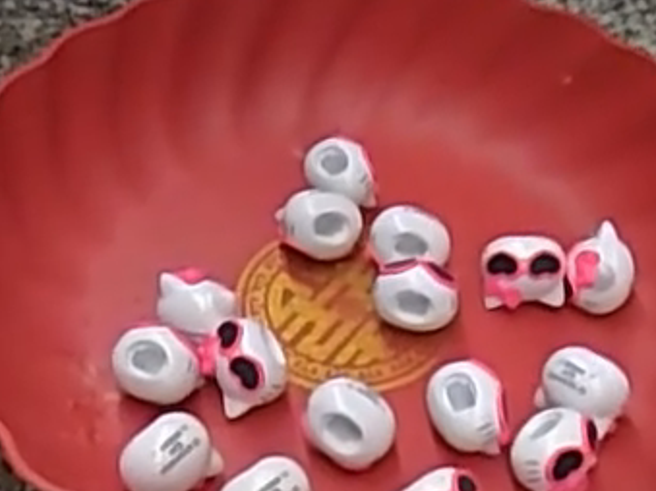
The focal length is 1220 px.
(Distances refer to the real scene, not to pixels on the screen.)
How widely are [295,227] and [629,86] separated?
12.7 cm

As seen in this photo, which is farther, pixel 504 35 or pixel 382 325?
pixel 504 35

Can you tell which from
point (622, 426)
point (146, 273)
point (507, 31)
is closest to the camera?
point (622, 426)

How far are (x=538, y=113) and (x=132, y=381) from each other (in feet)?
0.588

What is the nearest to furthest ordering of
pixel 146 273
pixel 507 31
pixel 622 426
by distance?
pixel 622 426
pixel 146 273
pixel 507 31

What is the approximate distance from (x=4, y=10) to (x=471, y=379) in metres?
0.274

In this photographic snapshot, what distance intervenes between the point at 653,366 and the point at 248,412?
12.7 centimetres

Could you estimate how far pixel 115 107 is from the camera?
1.381 feet

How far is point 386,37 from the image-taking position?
450mm

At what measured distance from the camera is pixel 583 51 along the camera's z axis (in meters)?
0.428

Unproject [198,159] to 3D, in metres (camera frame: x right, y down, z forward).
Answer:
(-0.046, -0.031, 0.435)

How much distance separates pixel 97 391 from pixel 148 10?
14.1 centimetres

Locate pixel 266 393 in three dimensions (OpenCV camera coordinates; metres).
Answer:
(-0.018, 0.043, 0.351)

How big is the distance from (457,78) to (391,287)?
11.2 cm

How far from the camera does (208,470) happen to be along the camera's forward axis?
0.335 m

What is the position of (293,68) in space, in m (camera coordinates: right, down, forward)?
(-0.013, -0.066, 0.452)

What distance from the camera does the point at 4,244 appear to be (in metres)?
0.371

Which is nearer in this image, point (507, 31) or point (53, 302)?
point (53, 302)

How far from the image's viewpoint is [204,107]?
440mm

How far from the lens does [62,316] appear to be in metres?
0.378

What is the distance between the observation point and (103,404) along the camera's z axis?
0.361 meters

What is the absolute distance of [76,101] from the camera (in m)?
0.409

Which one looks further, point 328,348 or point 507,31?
point 507,31
